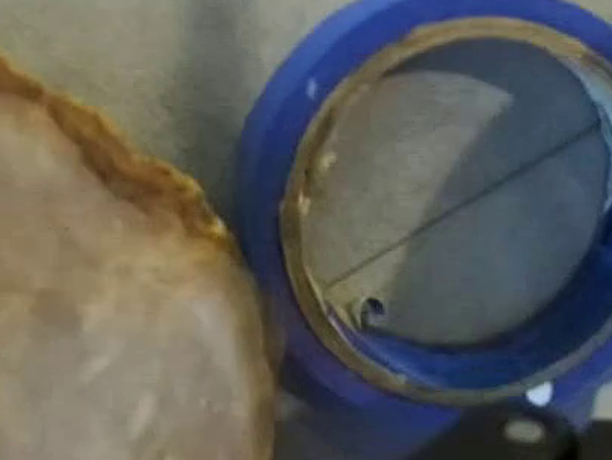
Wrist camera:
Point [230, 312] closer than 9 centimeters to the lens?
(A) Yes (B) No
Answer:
B
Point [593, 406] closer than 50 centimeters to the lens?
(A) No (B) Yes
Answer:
B
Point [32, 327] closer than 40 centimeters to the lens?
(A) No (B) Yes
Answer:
B
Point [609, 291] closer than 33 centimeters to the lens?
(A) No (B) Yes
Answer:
B
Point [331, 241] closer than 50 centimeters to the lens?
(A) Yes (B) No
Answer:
A
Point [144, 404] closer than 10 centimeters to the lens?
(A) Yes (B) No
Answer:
B
